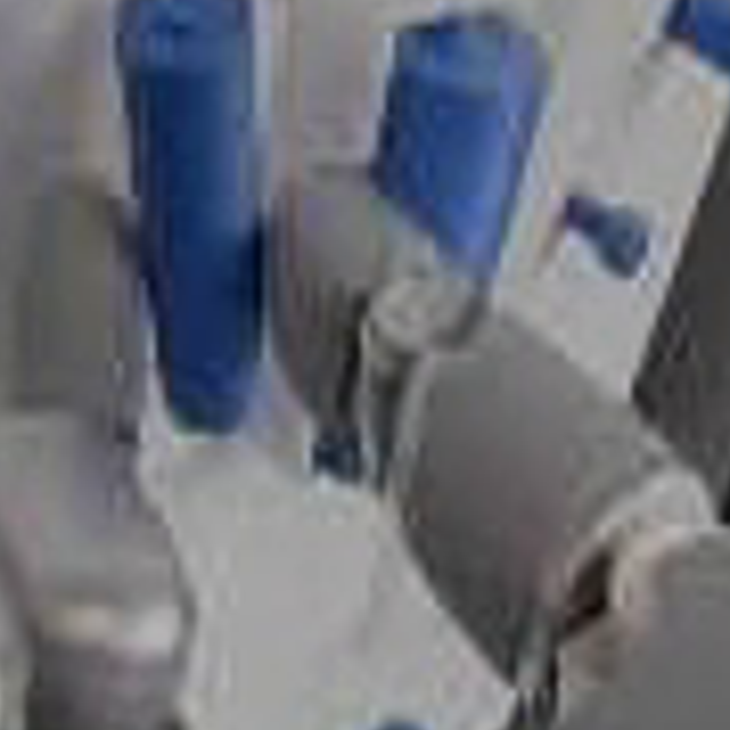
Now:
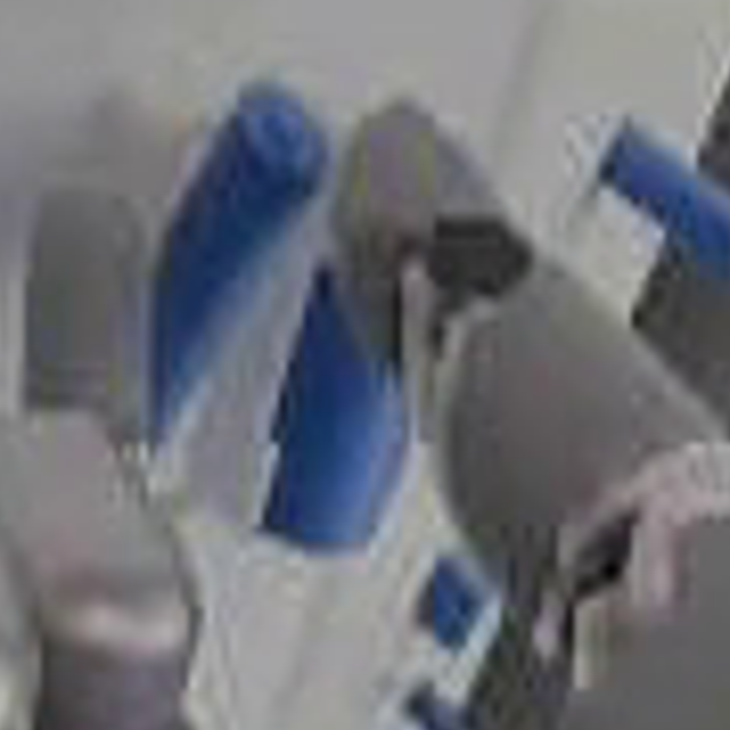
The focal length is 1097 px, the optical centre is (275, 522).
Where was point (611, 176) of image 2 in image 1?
[677, 26]
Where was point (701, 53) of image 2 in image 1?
out of view
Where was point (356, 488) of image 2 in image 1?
hidden
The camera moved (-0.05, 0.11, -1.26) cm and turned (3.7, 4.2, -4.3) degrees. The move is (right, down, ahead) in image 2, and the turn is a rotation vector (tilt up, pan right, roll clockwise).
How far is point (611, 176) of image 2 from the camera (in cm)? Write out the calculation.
Same point in image 1: (677, 26)
Lens distortion: too large to triangulate
Depth by eye ~ 26.2 cm
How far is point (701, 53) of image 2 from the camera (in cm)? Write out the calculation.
Same point in image 1: out of view, so can't triangulate
Depth by eye ~ 29.3 cm
